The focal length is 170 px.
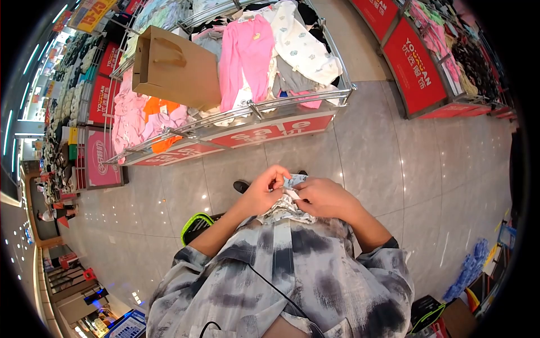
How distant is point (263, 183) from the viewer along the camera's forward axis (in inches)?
13.59

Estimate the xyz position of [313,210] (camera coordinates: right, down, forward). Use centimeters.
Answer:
(10.6, 7.6, 32.9)

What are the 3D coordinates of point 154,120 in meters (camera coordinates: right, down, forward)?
(-0.590, -0.289, 0.797)

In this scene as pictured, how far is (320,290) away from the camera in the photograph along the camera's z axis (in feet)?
0.607

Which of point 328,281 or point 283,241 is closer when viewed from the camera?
point 328,281

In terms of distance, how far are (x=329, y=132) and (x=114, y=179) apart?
94.23 inches

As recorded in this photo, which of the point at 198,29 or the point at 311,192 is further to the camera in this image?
the point at 198,29

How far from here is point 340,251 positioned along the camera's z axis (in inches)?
9.98

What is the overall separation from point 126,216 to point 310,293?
109.62 inches

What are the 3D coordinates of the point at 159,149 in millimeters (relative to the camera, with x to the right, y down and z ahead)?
(-554, -125, 822)

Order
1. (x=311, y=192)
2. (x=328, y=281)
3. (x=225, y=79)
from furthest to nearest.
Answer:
(x=225, y=79) → (x=311, y=192) → (x=328, y=281)

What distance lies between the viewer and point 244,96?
2.193ft

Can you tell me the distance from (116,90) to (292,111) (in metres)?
1.365

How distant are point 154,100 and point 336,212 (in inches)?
40.23

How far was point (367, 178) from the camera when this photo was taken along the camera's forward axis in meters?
1.235

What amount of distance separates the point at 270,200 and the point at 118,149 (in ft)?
3.859

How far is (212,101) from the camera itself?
0.720m

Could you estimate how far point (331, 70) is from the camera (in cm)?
52.8

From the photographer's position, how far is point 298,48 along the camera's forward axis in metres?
0.573

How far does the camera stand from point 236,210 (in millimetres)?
347

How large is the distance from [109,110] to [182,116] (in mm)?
777

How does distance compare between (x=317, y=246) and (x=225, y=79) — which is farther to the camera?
(x=225, y=79)

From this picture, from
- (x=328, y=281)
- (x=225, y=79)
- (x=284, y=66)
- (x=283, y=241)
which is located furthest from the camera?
(x=225, y=79)
